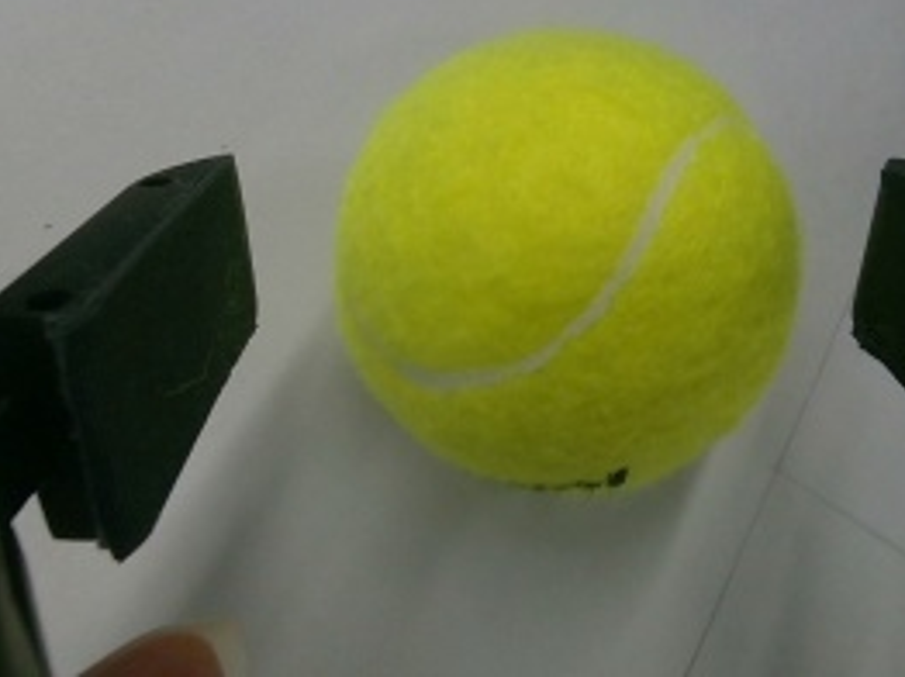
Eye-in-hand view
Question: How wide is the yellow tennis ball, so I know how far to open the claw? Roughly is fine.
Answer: 2 in

